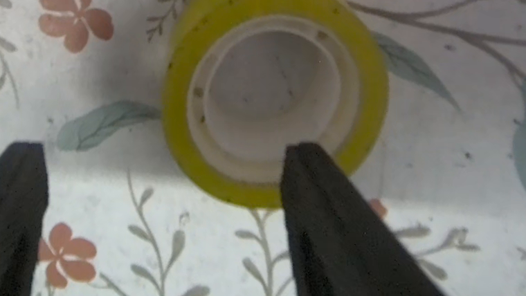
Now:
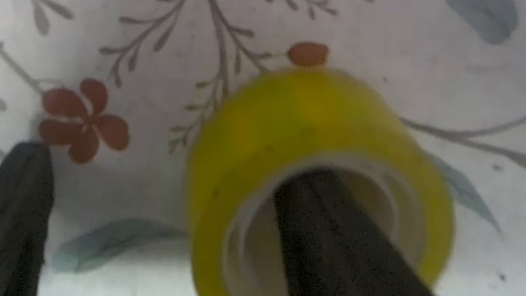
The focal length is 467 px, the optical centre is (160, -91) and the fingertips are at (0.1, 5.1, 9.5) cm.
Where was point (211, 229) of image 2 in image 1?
[175, 95]
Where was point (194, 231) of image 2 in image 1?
[163, 100]
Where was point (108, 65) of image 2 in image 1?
out of view
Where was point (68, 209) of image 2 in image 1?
[67, 93]
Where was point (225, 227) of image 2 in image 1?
[186, 92]
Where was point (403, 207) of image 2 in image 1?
[340, 63]
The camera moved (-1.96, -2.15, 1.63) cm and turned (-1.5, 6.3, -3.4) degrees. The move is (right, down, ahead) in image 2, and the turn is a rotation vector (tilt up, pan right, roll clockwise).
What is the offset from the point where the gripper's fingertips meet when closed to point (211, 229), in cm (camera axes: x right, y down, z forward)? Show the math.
Same point in image 1: (175, 95)
Lens distortion: small
Without the rotation = (175, 95) rotated by (1.5, -6.3, 3.4) degrees = (113, 81)
Disparity in y = 81 - 229 = -148 px
Pixels from centre = 81 - (-91) = 172 px
Depth = (focal length * move down - pixels from centre * move ahead) / disparity = (467 * (-2.15) - 172 * 1.63) / (-148) = (-1004.05 - 280.36) / (-148) = -1284.41 / (-148) = 8.7 cm
Right of the camera ~ 0.9 cm
Down from the camera ~ 5.6 cm
From the fingertips = (right, down, depth) - fingertips = (0.9, 5.6, 8.7) - (0.1, 5.1, 9.5) = (0.8, 0.5, -0.8) cm
Would the fingertips close on that exact spot? yes
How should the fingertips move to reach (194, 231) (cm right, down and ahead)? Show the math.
Same point in image 1: (163, 100)
Lens distortion: small
Without the rotation = (163, 100) rotated by (1.5, -6.3, 3.4) degrees = (101, 85)
Disparity in y = 85 - 231 = -146 px
Pixels from centre = 85 - (-91) = 176 px
Depth = (focal length * move down - pixels from centre * move ahead) / disparity = (467 * (-2.15) - 176 * 1.63) / (-146) = (-1004.05 - 286.88) / (-146) = -1290.93 / (-146) = 8.8 cm
Right of the camera ~ 0.6 cm
Down from the camera ~ 5.7 cm
From the fingertips = (right, down, depth) - fingertips = (0.6, 5.7, 8.8) - (0.1, 5.1, 9.5) = (0.5, 0.6, -0.7) cm
Would the fingertips close on that exact spot? yes
